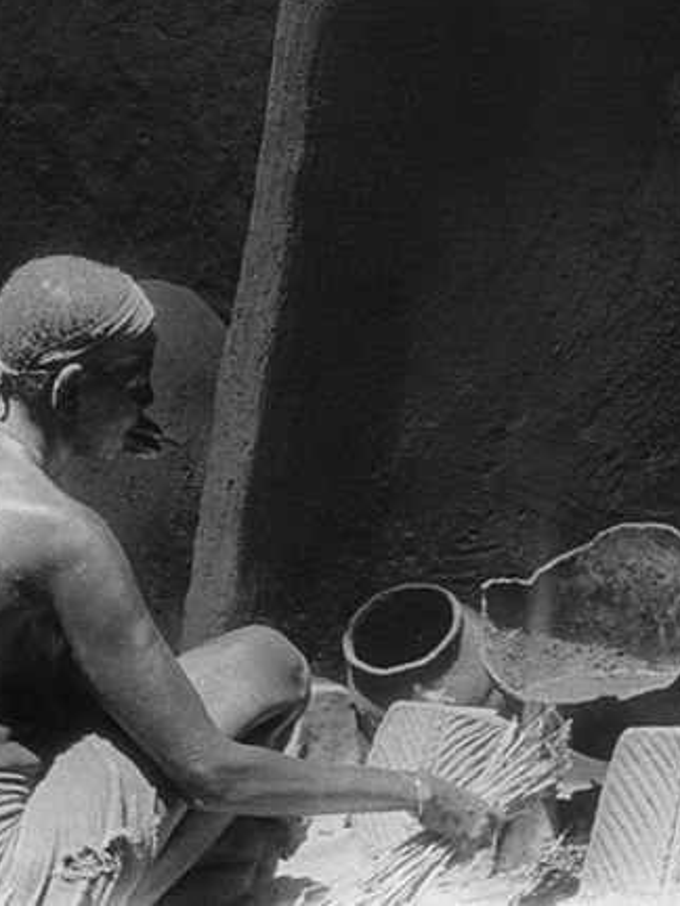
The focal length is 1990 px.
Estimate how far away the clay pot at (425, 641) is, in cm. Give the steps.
Opposite edges: (340, 649), (479, 649)
Actual size ≈ 23.3 cm
Size in the image = 479 − 340 = 139 px
Distance from the camera = focal length × actual size / size in the image = 1990 × 23.3 / 139 = 333.6 cm
